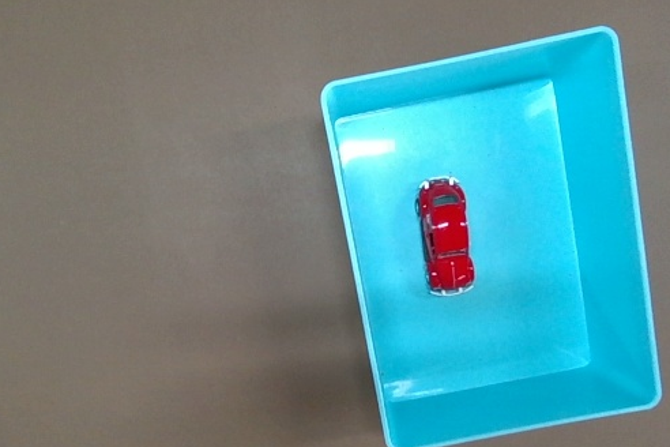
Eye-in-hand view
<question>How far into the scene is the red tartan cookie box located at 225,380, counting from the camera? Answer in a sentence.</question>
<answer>I can't find the red tartan cookie box in this picture.</answer>
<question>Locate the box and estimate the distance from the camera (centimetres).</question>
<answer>518,417, 47.9 cm</answer>
